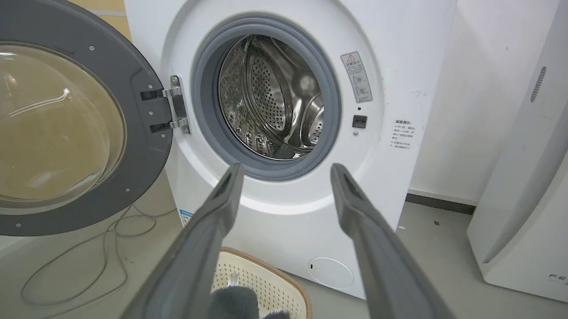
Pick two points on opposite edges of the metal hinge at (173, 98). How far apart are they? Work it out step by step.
Real size ≈ 11.6 cm
Edge pixels: (170, 78), (179, 127)
Size in the image = √((179 - 170)² + (127 - 78)²) = 50 px
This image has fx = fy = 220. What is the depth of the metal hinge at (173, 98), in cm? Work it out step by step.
Depth = focal length · real size / size in the image = 220 · 11.6 / 50 = 51.0 cm
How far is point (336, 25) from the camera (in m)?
0.329
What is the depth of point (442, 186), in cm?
84.0
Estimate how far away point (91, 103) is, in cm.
39.4
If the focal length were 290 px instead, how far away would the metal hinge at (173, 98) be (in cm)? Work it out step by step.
Depth = focal length · real size / size in the image = 290 · 11.6 / 50 = 67.3 cm
